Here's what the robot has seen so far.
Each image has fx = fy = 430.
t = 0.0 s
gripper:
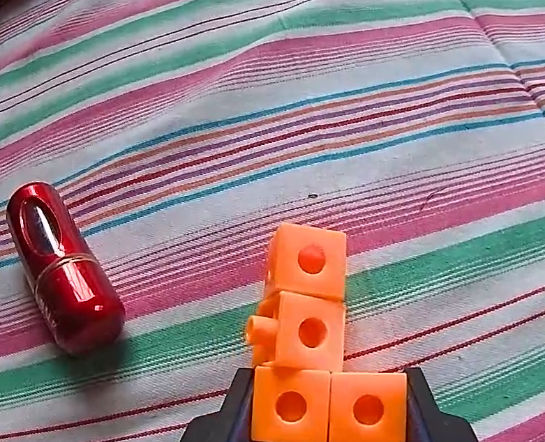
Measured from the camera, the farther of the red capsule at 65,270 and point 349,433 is the red capsule at 65,270.
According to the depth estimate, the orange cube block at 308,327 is 11 centimetres from the camera.
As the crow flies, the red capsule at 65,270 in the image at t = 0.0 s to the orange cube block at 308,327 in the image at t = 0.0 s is 8 centimetres.
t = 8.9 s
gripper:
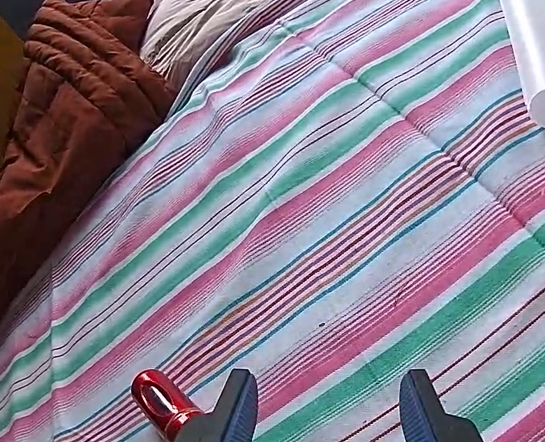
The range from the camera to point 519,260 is 17 centimetres.
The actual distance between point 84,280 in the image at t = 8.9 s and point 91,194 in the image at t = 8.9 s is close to 11 centimetres.
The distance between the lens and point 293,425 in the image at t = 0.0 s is 10 centimetres.
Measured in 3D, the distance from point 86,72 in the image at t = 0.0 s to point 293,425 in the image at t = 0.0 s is 20 centimetres.
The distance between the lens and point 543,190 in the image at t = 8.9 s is 18 centimetres.
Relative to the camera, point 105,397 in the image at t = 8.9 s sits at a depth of 26 centimetres.
